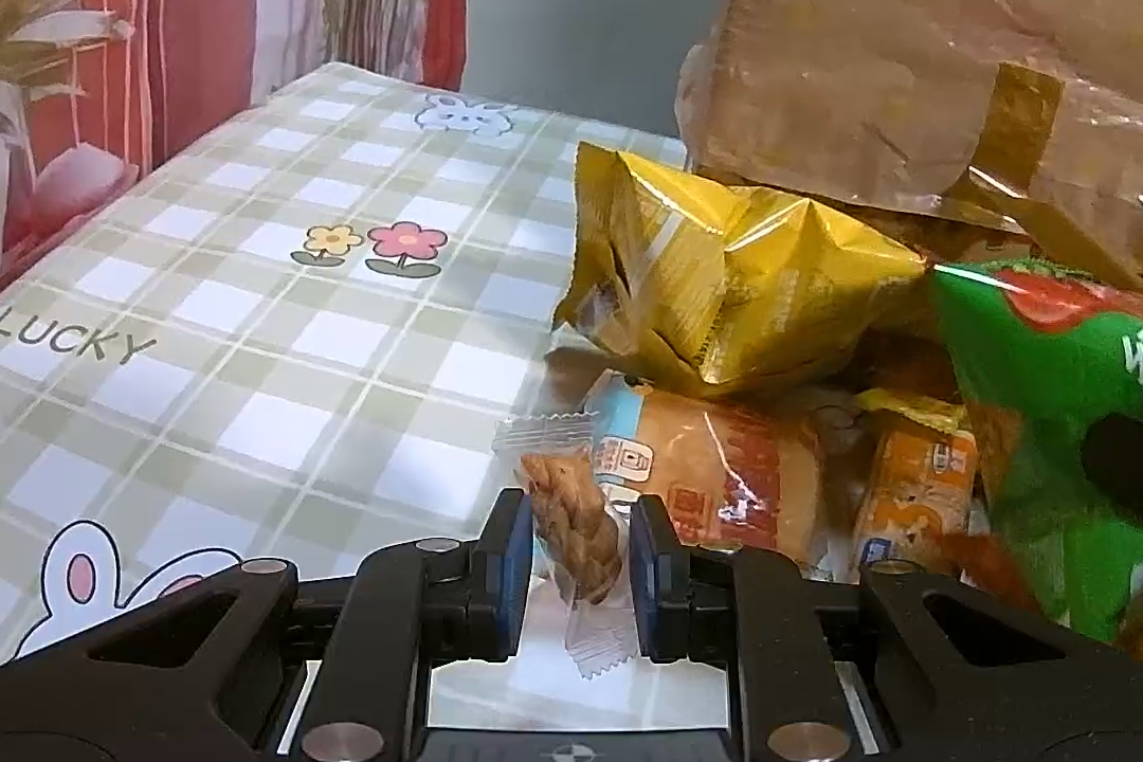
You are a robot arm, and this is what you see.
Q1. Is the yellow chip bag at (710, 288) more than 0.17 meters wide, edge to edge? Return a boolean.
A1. False

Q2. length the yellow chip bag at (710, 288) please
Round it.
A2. 0.11 meters.

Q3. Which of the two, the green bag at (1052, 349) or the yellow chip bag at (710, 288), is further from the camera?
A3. The yellow chip bag.

